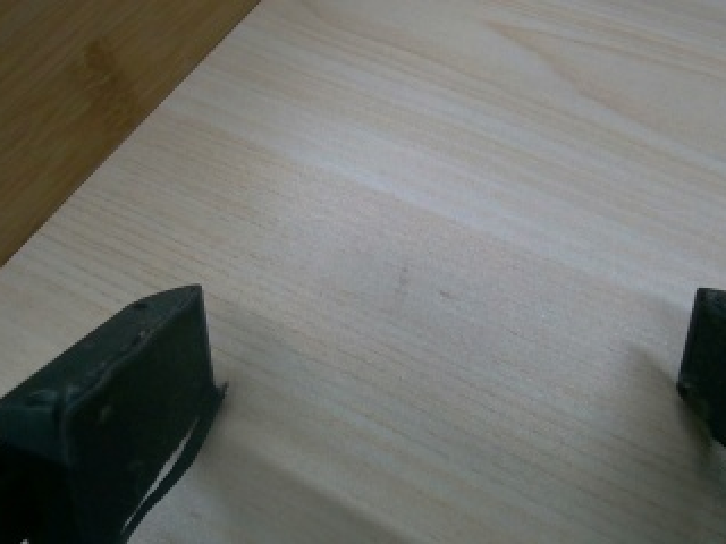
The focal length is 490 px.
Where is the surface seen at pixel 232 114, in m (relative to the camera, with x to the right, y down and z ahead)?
(-0.034, -0.041, 0.132)

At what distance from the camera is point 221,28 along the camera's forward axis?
14.3 centimetres

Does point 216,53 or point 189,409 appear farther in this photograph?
point 216,53

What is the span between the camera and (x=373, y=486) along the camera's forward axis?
0.292 ft

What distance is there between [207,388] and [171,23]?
0.310ft

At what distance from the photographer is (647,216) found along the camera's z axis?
0.111 metres

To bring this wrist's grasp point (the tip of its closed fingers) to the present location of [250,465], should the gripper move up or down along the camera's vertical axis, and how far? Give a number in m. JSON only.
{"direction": "down", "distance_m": 0.029}

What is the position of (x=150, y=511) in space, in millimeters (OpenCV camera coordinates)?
(-37, 42, 89)

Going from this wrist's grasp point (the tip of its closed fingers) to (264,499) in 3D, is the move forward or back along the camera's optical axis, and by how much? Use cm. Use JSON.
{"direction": "back", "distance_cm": 2.2}

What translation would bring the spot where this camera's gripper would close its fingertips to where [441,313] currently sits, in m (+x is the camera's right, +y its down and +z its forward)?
(-0.001, 0.002, -0.008)

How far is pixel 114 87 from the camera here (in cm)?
12.0

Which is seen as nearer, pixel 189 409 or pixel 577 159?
pixel 189 409

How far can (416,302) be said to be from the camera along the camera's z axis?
0.343 feet

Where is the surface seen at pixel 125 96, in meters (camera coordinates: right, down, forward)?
(-0.057, -0.043, 0.123)

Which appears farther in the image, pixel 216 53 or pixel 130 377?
pixel 216 53

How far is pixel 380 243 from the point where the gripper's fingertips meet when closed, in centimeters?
1.9

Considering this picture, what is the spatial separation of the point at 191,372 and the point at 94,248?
0.055 metres

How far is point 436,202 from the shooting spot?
4.56 inches

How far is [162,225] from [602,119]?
0.113 metres

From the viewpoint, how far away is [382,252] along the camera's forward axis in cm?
11.1

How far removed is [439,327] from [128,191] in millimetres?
81

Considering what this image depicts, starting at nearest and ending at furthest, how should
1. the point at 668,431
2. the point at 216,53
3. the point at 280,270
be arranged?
the point at 668,431 → the point at 280,270 → the point at 216,53

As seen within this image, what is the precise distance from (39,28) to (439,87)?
0.090 metres

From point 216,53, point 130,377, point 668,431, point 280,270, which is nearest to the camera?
point 130,377

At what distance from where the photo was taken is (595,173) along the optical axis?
0.117 meters

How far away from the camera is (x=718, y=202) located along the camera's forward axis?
0.366 ft
